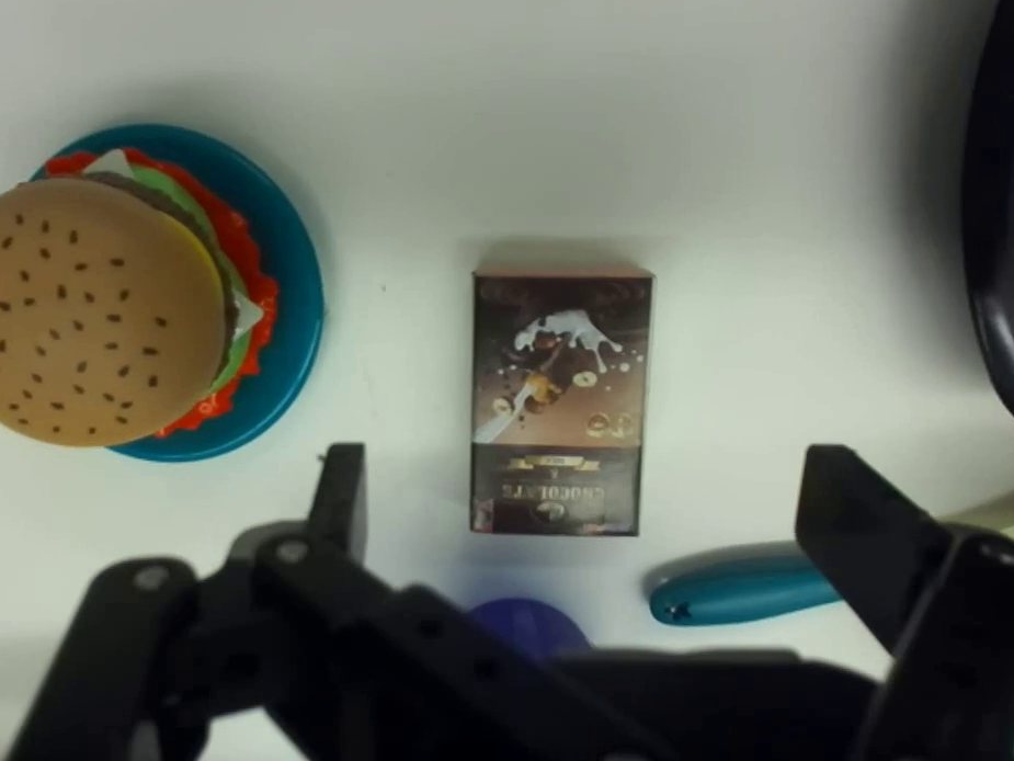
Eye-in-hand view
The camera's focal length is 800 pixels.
The toy burger appears at a camera distance of 7.0 inches.
Along its longest axis, the brown chocolate box measures 2.9 inches.
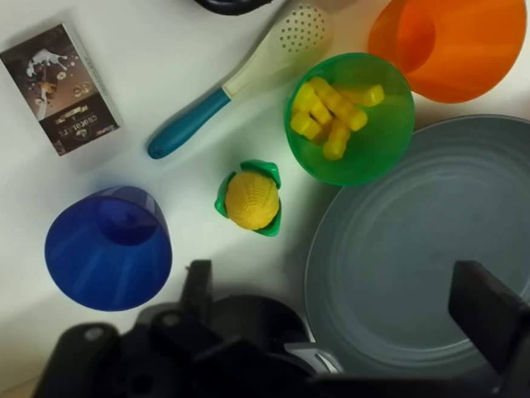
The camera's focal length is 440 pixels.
The gray plate appears at a camera distance of 14.4 inches.
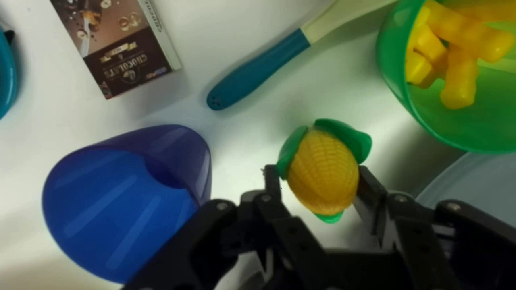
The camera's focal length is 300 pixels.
The toy corn at column 325, row 149 appears at a camera distance of 6.0 inches.
